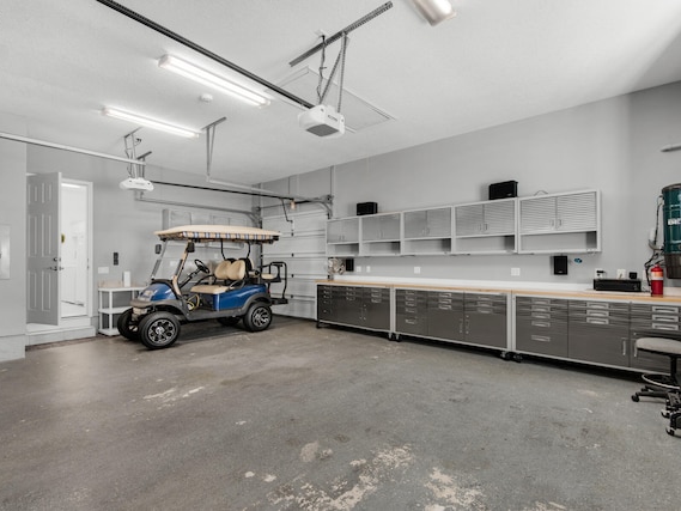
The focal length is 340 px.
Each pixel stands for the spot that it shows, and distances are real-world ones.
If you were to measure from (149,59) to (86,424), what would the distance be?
3557mm

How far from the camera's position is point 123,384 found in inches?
157

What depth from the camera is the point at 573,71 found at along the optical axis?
3833 mm

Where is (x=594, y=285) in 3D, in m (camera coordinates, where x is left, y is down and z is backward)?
(-3.29, 0.39, -4.30)

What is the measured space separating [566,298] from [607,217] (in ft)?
4.22

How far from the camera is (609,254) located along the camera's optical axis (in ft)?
14.5

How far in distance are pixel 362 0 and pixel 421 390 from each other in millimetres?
3709

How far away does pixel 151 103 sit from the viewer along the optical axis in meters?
4.73

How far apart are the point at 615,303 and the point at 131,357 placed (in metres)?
6.48

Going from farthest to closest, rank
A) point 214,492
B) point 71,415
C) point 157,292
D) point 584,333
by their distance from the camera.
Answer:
point 157,292 > point 584,333 > point 71,415 > point 214,492

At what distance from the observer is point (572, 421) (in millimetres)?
2891

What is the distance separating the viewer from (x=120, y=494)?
212 cm

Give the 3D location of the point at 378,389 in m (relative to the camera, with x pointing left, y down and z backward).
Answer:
(-0.42, 1.46, -3.73)

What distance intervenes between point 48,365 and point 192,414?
9.99ft

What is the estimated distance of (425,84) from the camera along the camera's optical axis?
4.15 m

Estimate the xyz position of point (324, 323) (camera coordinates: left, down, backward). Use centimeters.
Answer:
(32, 148, -750)

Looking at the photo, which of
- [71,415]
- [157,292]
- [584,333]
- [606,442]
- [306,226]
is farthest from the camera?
[306,226]

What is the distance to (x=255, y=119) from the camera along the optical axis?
5276 mm

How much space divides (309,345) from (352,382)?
1.93 metres

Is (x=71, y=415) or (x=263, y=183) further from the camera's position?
(x=263, y=183)

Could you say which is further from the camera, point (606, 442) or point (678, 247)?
point (678, 247)

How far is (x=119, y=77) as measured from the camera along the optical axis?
160 inches

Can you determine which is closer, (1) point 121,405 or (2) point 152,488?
(2) point 152,488
